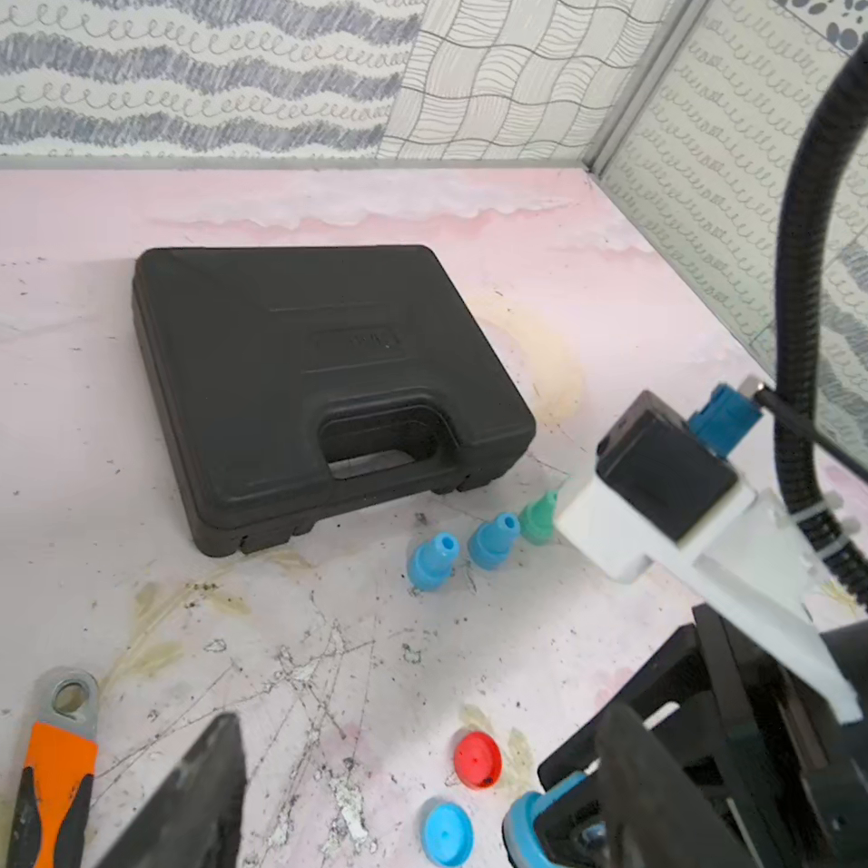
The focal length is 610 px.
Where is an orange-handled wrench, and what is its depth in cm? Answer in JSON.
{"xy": [50, 816], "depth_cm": 25.1}
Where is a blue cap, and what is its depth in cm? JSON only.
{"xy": [449, 824], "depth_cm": 31.6}
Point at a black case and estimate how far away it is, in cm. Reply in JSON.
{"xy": [317, 355], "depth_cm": 38.5}
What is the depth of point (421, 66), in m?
0.653
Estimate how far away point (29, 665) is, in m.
0.291
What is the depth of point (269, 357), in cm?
37.1
